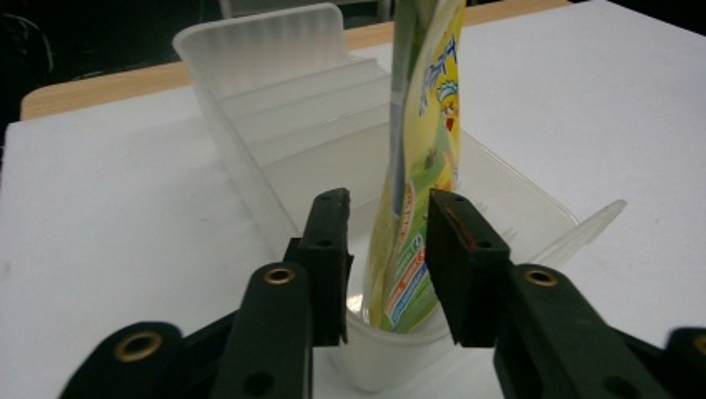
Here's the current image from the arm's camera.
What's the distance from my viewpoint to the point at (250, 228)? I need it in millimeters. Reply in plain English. The distance between the lens and the point at (250, 228) is 354 millimeters.
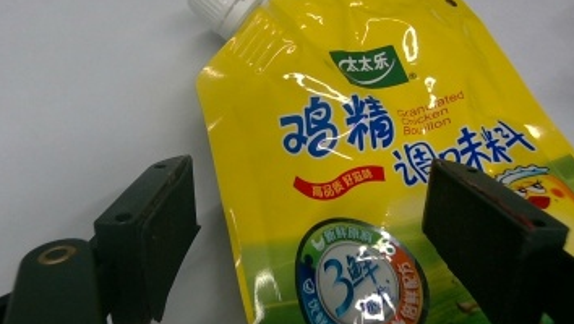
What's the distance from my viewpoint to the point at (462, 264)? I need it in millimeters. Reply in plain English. The distance between the lens and the point at (462, 264) is 90 millimeters.
